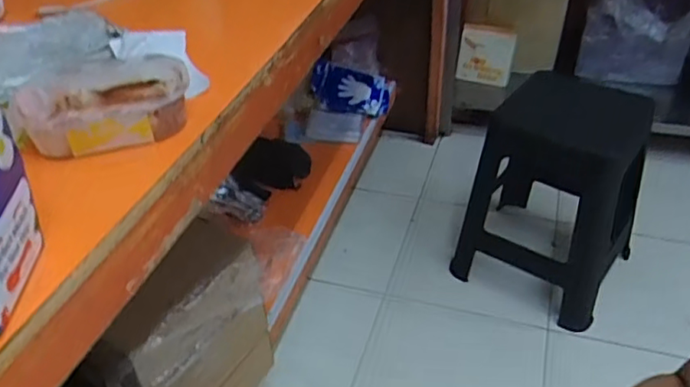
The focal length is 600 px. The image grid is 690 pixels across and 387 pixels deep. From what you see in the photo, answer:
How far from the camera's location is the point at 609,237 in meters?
1.316

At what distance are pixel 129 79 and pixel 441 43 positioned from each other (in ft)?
4.870

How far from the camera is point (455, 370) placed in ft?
4.583

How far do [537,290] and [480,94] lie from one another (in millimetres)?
774

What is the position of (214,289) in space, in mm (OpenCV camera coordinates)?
(-190, 140, 881)

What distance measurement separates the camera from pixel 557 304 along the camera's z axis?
4.469 feet

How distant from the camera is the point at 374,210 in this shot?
1.696 m

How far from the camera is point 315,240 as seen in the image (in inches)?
59.32

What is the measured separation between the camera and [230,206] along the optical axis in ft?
4.528

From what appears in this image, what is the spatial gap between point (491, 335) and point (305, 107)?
792 mm

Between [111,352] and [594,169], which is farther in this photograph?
[594,169]

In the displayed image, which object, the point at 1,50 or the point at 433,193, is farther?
the point at 433,193

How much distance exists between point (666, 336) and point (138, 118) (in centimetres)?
132.0

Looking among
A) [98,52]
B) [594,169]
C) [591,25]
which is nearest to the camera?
[98,52]

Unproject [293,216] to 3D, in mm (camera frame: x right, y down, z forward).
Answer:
(-138, 63, 1615)

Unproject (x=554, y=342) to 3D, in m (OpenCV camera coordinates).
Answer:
(0.480, 0.341, 1.372)

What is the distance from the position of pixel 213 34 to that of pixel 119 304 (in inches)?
37.43

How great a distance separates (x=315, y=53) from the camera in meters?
0.838

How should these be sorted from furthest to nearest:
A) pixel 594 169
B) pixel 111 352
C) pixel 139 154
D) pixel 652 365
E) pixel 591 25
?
pixel 591 25 > pixel 652 365 > pixel 594 169 > pixel 111 352 > pixel 139 154

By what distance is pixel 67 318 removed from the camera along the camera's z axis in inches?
16.54

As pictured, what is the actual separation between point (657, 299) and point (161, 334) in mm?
1166

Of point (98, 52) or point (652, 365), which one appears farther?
point (652, 365)

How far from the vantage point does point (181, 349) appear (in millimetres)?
879
